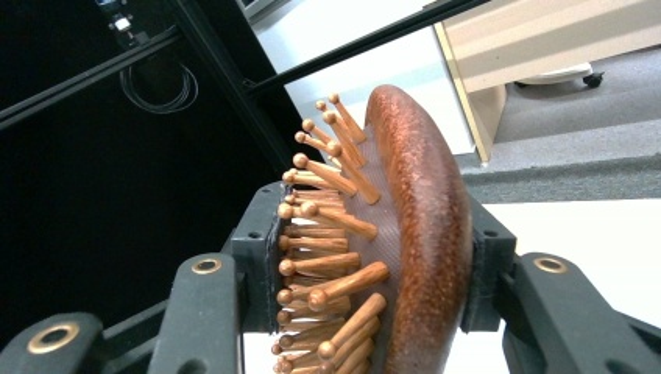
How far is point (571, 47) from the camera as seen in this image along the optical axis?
103.6cm

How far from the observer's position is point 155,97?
1.277 metres

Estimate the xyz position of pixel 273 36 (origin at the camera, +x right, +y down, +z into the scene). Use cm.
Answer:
(-24.1, -64.7, 145.5)

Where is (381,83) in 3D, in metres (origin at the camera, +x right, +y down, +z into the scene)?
(0.209, -0.420, 1.375)

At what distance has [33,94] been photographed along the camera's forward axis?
1.005 m

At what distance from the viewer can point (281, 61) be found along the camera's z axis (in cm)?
151.9

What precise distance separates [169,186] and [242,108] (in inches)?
16.48

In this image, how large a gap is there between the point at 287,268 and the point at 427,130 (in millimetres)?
47

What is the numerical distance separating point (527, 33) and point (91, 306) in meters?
1.666

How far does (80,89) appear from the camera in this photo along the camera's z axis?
1.036m

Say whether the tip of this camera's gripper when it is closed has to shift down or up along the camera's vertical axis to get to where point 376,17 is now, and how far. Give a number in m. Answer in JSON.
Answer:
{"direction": "up", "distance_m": 0.604}

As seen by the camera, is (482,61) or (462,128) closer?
(482,61)

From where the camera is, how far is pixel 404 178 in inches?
2.84

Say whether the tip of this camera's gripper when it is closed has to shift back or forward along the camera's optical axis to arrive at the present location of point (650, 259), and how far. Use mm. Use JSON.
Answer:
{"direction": "forward", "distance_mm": 127}

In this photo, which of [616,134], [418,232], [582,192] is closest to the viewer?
[418,232]

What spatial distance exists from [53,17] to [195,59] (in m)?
0.435

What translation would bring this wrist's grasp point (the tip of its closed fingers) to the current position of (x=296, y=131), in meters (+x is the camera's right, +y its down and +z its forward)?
(-0.147, -0.240, 1.326)

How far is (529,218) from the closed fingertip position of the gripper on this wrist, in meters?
0.284

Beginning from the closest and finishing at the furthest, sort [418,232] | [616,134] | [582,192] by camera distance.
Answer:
1. [418,232]
2. [582,192]
3. [616,134]

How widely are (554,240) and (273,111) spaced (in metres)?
1.252

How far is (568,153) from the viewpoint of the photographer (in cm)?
122.3

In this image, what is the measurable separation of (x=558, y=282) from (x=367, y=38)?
0.997m

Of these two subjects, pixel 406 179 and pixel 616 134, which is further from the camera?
pixel 616 134

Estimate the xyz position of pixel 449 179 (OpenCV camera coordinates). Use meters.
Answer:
(0.025, -0.001, 0.070)

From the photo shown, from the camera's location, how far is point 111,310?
115.0 centimetres

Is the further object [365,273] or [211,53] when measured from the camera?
[211,53]

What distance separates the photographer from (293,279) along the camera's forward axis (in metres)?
0.088
